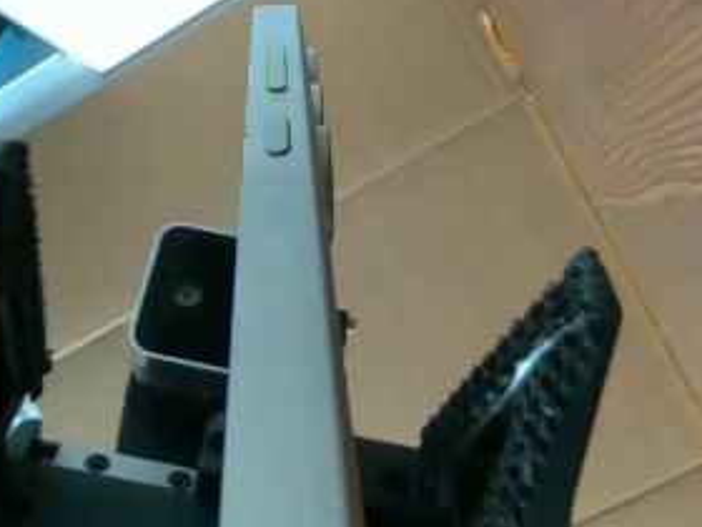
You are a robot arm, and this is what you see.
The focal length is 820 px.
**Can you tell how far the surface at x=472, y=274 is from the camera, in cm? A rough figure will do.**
77 centimetres

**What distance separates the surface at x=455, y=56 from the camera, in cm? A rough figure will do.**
76 centimetres

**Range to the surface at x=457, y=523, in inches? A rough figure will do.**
6 inches

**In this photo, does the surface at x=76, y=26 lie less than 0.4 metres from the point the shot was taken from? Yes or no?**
no

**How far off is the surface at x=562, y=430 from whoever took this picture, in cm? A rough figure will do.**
12 centimetres

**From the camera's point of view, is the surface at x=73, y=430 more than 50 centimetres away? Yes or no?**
yes

